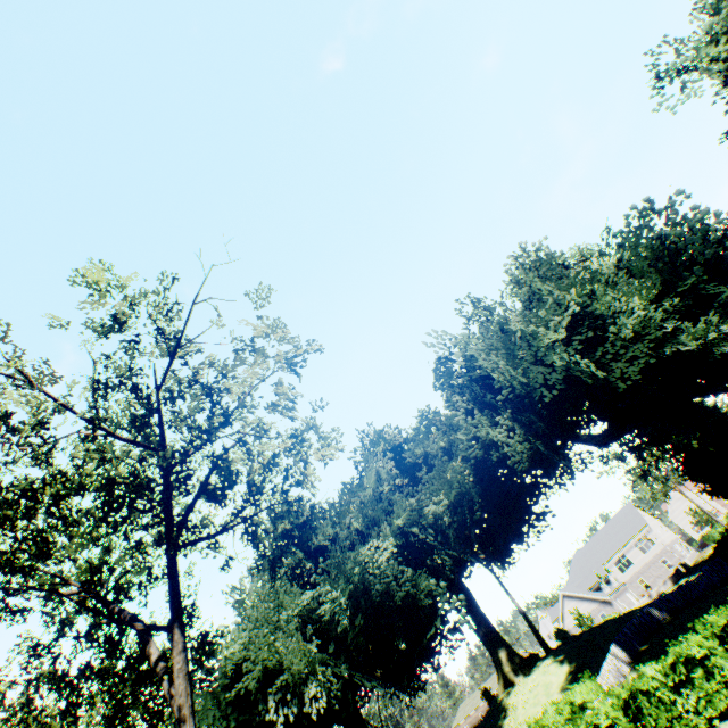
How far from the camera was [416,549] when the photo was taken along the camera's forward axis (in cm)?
3500

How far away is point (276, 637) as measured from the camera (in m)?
29.3

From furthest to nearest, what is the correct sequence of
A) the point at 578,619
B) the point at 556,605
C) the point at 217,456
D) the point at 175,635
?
1. the point at 556,605
2. the point at 578,619
3. the point at 217,456
4. the point at 175,635

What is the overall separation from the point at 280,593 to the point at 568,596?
169 feet

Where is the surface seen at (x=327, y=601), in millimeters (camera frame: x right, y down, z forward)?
(-2779, 17826, 27359)

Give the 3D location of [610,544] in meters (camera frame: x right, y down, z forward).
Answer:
(43.77, 32.04, 64.69)

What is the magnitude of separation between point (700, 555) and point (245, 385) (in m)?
75.7

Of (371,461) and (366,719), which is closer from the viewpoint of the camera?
(371,461)

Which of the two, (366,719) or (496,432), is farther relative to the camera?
(366,719)

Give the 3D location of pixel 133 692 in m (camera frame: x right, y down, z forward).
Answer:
(-8.25, 11.75, 13.03)

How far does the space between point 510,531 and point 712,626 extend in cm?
2738

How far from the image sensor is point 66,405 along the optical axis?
13.0 m

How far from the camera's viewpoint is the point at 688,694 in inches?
488

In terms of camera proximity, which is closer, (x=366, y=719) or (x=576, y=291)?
(x=576, y=291)

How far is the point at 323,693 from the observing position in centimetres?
2486

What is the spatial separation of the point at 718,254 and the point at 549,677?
117 ft

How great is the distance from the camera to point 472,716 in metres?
73.8

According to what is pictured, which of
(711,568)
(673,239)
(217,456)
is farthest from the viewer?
(711,568)

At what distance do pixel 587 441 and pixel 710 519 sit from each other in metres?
75.3

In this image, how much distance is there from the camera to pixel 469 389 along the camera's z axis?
1213 inches

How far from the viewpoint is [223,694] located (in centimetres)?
2475

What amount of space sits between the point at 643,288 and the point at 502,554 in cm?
3111

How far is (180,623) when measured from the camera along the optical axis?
1257 centimetres
